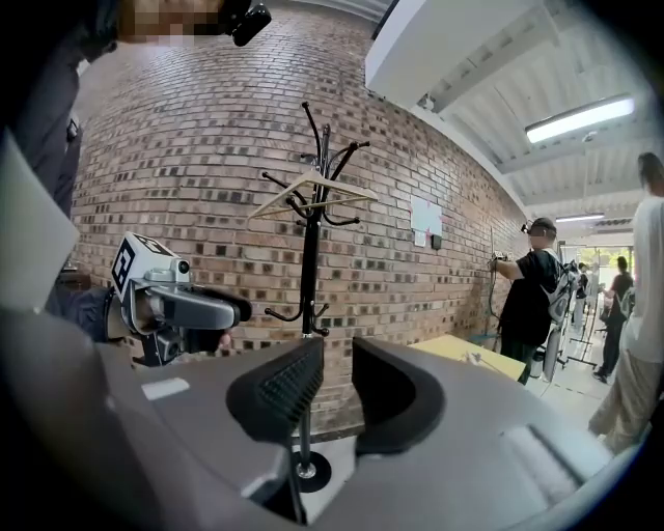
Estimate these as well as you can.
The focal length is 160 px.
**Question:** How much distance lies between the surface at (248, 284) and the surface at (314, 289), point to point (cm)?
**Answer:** Best guess: 34.3 centimeters.

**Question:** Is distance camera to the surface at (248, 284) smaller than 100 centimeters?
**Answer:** yes

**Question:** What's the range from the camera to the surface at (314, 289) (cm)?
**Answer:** 47.7 centimeters, roughly.

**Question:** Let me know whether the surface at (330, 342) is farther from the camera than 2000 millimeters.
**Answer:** no

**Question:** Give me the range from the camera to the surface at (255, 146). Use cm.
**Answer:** Maybe 61.2 centimeters.

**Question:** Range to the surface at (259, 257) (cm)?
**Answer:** It's 63.8 centimeters away.

